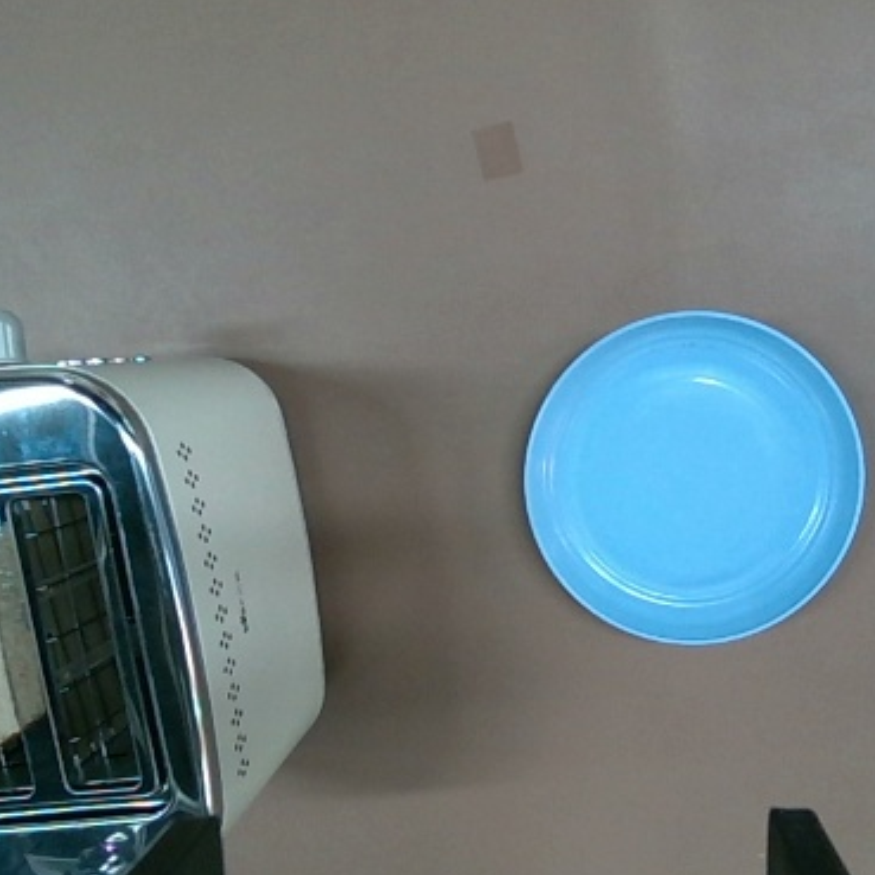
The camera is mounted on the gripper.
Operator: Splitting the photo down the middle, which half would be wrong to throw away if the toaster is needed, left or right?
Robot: Left
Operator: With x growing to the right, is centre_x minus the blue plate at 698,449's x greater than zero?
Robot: No
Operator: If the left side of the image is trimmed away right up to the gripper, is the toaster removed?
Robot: Yes
